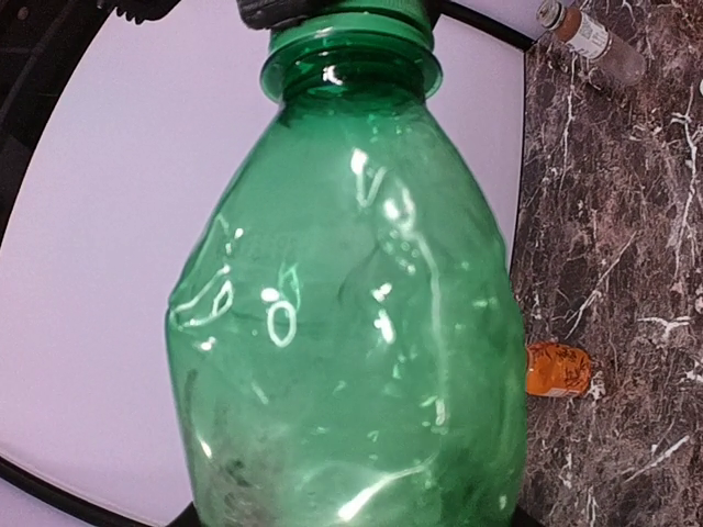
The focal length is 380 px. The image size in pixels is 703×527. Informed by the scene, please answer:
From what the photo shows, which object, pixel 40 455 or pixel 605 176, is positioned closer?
pixel 605 176

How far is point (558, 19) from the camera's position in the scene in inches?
13.24

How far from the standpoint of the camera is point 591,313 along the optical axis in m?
0.40

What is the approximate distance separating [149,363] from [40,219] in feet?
1.13

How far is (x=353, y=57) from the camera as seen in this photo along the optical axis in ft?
0.21

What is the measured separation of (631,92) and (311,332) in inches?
22.72

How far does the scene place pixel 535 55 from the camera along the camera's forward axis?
0.67 meters

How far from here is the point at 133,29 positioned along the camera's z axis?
0.61 meters

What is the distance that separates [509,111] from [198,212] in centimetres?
65.6

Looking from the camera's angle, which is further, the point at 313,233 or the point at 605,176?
the point at 605,176

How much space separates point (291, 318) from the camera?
48 millimetres

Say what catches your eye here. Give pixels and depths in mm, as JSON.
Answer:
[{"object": "green bottle", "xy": [352, 307], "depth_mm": 48}]

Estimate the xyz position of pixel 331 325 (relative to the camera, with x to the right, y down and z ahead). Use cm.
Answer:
(-0.1, 0.8, 4.8)

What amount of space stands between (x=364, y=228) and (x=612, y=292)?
0.46 m

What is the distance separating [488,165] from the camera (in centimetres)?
68.1

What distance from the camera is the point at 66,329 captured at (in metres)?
0.52

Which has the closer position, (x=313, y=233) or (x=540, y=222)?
(x=313, y=233)

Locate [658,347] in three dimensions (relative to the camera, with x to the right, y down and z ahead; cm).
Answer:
(32.2, 8.4, 28.4)
